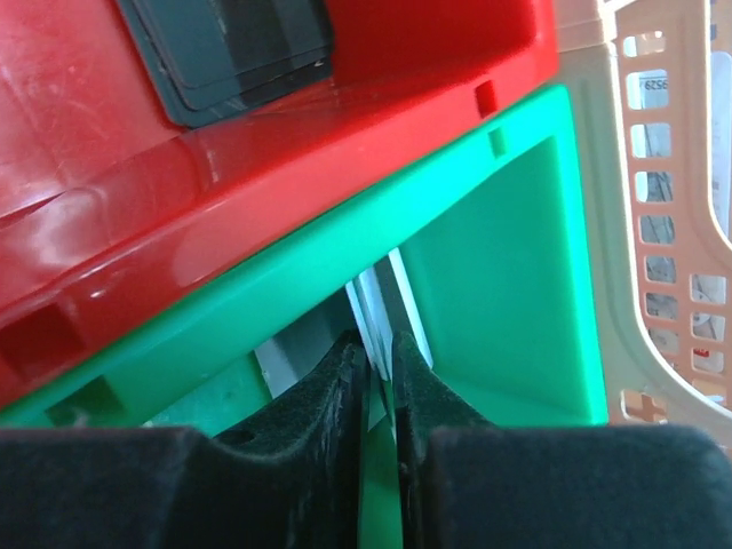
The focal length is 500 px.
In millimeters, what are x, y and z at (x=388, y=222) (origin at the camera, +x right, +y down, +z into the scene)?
(4, -9, 88)

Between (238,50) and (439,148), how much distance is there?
2.93 inches

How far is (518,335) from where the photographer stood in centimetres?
17.0

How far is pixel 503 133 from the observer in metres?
0.110

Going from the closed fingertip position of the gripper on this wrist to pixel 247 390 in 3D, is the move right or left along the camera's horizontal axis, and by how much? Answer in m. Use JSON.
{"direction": "left", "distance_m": 0.042}

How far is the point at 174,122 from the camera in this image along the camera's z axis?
13.4 cm

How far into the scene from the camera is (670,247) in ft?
0.699

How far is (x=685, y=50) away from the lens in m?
0.172

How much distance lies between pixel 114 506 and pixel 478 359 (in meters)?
0.172

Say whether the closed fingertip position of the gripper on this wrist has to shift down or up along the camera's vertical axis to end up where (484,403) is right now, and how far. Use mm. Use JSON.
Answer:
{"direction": "down", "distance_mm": 30}

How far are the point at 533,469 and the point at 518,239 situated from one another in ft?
0.410

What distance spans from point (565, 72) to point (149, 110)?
0.355 ft

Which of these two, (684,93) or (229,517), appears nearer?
(229,517)

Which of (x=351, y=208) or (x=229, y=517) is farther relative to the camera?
(x=351, y=208)

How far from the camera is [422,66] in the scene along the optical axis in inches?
5.34

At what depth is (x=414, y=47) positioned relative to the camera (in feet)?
0.448

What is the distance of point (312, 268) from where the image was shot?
0.255 ft

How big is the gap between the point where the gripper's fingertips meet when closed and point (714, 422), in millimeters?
111

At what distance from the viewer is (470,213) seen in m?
0.156

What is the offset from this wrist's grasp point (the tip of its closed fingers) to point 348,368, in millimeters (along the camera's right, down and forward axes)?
(-8, 1, -40)

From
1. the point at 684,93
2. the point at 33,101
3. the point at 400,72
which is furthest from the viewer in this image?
the point at 684,93

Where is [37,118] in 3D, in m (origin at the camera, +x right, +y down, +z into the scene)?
(-0.075, -0.036, 0.117)

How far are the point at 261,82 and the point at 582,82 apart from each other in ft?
0.291

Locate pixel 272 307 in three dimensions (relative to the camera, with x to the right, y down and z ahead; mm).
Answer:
(-14, 5, 74)

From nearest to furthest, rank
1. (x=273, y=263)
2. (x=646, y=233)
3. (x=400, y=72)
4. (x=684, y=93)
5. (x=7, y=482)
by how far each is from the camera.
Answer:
(x=7, y=482), (x=273, y=263), (x=400, y=72), (x=684, y=93), (x=646, y=233)

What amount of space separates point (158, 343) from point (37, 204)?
0.254 feet

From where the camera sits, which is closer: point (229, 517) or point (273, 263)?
point (229, 517)
